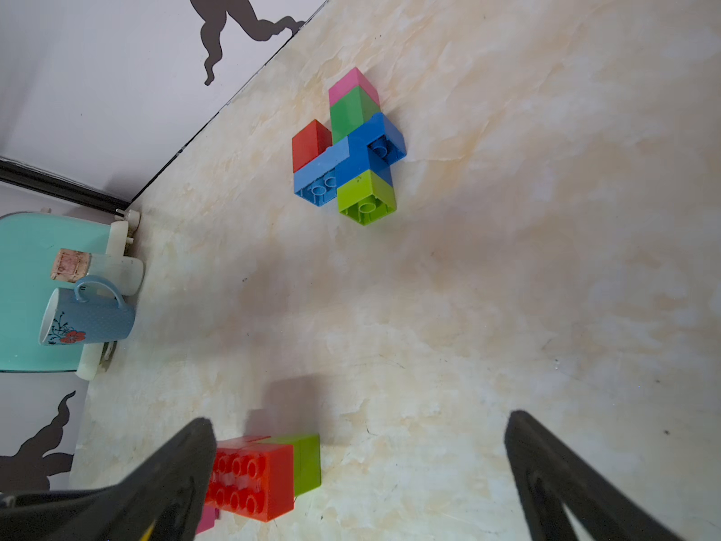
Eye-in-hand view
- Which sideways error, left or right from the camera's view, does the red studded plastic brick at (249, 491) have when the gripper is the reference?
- left
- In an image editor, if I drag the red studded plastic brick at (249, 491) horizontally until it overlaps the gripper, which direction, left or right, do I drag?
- right
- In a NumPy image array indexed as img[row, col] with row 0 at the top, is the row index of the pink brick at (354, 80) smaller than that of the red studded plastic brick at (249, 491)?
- yes
